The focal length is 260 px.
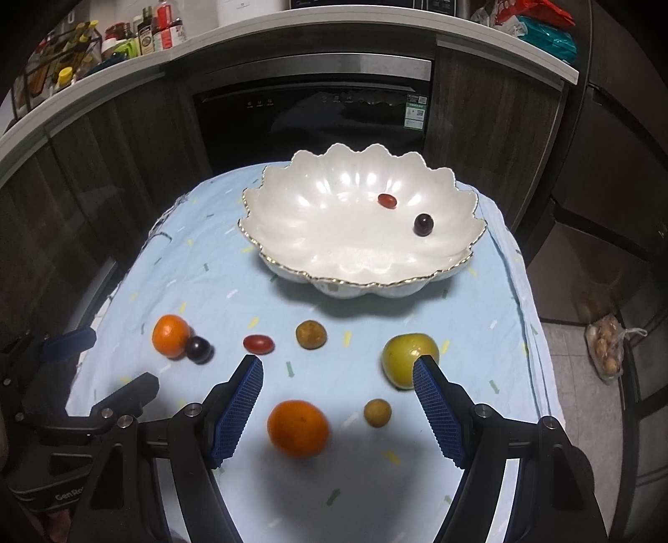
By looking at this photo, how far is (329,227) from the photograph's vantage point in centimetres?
33.1

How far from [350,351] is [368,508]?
142mm

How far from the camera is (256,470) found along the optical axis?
0.163 metres

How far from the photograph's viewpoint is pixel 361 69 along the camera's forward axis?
39.2 cm

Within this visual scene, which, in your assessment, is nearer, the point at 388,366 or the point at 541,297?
the point at 388,366

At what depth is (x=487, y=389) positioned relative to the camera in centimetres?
19.7

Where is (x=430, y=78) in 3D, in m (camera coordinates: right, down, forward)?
(0.189, -0.428, 0.379)

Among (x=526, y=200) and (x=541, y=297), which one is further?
(x=541, y=297)

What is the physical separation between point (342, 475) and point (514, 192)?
2.331ft

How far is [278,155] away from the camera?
23.58 inches

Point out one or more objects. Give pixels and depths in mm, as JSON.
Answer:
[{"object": "dark grape", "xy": [423, 224], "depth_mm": 305}, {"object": "small longan", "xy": [376, 412], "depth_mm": 180}, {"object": "dark built-in appliance", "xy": [313, 121], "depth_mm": 513}, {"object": "red grape tomato", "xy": [387, 200], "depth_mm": 347}, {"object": "brown longan", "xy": [311, 334], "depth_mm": 223}, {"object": "white scalloped bowl", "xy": [329, 238], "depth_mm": 318}]

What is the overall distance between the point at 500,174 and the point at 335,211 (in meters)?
0.473

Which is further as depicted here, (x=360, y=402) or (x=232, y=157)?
(x=232, y=157)

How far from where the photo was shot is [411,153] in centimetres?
34.4

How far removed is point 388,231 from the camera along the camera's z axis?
0.323 m

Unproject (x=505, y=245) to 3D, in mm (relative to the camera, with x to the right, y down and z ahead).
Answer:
(239, -58, 310)

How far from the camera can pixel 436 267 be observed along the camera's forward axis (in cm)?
26.3

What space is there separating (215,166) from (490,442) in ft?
2.675
